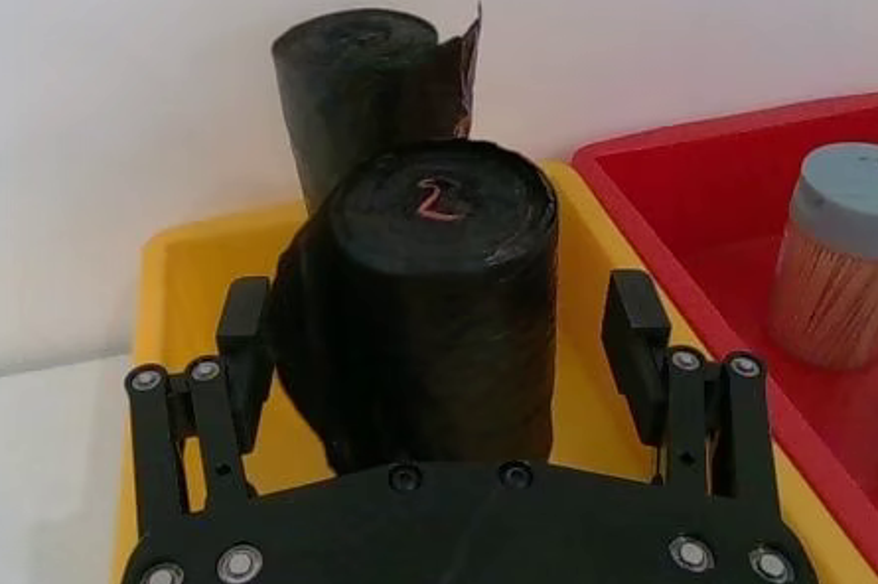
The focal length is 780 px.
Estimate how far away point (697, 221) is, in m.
0.375
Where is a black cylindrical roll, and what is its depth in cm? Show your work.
Location: (369, 81)
Edges: (287, 119), (472, 78)
Size in pixels = sqrt((472 - 287)^2 + (119 - 78)^2) = 189 px
Actual size ≈ 5.4 cm
Depth = focal length * actual size / size in pixels = 780 * 5.4 / 189 = 22.3 cm
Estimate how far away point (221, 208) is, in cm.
34.0
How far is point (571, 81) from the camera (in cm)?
34.2
